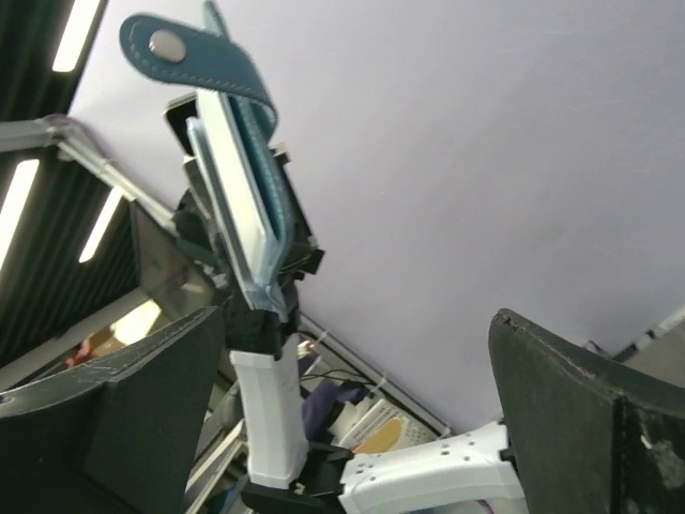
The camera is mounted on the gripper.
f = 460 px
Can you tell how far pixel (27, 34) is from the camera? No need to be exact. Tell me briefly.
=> The picture puts pixel (27, 34) at a depth of 200 centimetres.
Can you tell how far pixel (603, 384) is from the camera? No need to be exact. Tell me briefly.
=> The picture puts pixel (603, 384) at a depth of 8 centimetres.
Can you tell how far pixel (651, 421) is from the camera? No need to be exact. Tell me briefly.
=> The picture puts pixel (651, 421) at a depth of 6 centimetres.
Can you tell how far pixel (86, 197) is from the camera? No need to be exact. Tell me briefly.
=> The picture puts pixel (86, 197) at a depth of 329 centimetres.
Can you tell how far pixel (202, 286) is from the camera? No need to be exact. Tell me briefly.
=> The picture puts pixel (202, 286) at a depth of 69 centimetres.
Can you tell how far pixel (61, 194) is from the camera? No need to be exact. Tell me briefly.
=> The picture puts pixel (61, 194) at a depth of 303 centimetres.
